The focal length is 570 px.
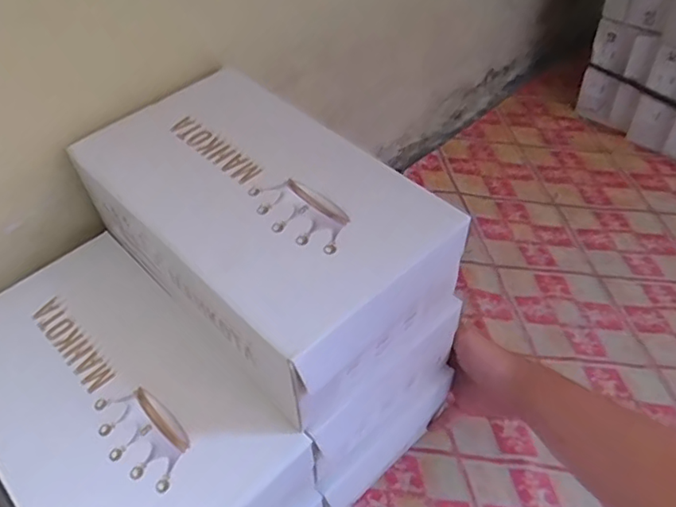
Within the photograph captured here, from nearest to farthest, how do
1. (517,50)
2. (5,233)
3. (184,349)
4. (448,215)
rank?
(448,215) < (184,349) < (5,233) < (517,50)

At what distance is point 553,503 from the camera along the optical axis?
0.526 metres

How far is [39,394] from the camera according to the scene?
1.353 feet

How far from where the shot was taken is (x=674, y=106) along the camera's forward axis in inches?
31.61

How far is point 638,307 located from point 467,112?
0.384m

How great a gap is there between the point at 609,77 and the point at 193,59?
0.618 meters

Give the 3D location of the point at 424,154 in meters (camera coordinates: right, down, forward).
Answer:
(0.127, -0.145, 0.829)

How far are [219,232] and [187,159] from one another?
0.288 ft

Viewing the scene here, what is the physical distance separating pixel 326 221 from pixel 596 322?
0.425 m

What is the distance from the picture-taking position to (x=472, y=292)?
2.263 feet

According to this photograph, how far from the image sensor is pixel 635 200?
78.1 cm

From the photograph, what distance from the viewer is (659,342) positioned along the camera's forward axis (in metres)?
0.639

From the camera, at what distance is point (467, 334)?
487 mm

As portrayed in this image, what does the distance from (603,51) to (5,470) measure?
2.840 ft

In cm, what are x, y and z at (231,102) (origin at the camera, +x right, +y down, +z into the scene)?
(-9.3, -13.2, 49.1)

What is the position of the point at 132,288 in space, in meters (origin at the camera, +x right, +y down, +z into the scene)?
(-0.173, 0.029, 0.475)

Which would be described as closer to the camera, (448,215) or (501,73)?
(448,215)

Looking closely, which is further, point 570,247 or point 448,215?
point 570,247

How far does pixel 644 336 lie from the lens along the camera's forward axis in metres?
0.646

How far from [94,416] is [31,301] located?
0.129 m

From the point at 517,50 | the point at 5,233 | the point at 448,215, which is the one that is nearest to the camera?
the point at 448,215

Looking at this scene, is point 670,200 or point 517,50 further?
point 517,50

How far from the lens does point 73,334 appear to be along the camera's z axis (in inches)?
17.54
